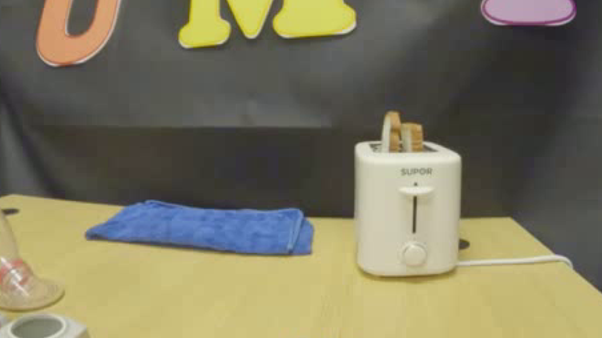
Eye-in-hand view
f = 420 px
Before I do anything, I need to know how wide the white toaster at pixel (406, 181) is. No need to be exact. Spell it out.
twelve centimetres
Next: the blue cloth at pixel (235, 230) or the white toaster at pixel (406, 181), which is closer to the camera?
the white toaster
How distant is the blue cloth at pixel (235, 230) from the white toaster at pixel (406, 181)? No need to be exact. Spell it out.
thirty-one centimetres
